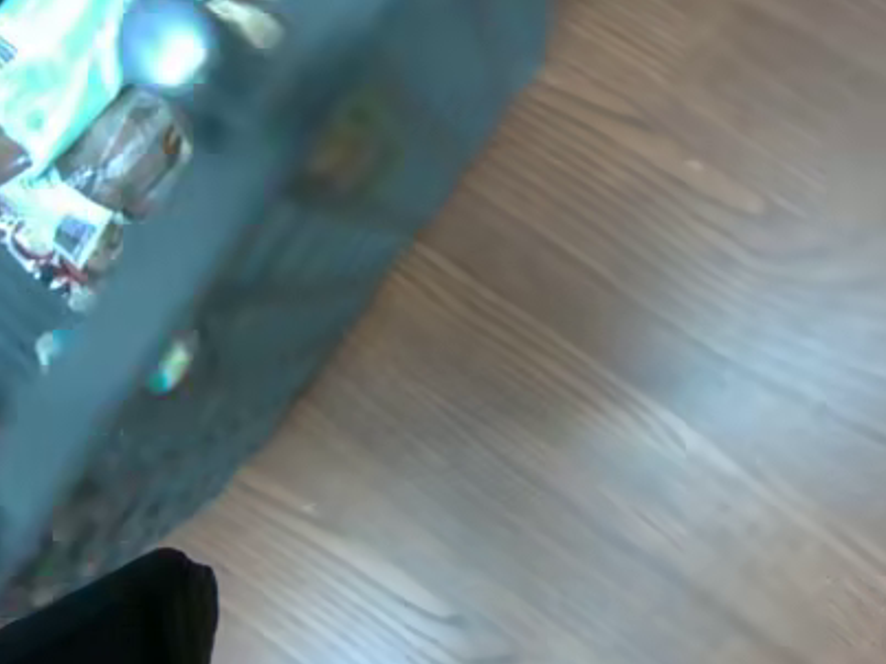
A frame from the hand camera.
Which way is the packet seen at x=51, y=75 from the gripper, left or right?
Easy: left.
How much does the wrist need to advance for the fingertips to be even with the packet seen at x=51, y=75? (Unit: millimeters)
The packet seen at x=51, y=75: 268mm.
